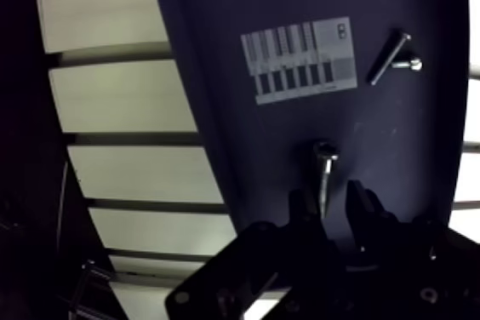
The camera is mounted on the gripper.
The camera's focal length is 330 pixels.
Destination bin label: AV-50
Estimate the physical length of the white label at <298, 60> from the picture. 2in
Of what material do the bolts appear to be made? The bolts appear to be made of shiny metal.
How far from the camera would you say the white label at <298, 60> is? 6in
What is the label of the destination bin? The destination bin label is AV-50.
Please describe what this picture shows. The picture shows a dark gripper reaching over a dark blue tray that holds several metal bolts and bears a printed white label, with a pale slatted surface beneath it.
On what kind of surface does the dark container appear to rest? It appears to rest on a pale, slatted surface with dark gaps between the slats.
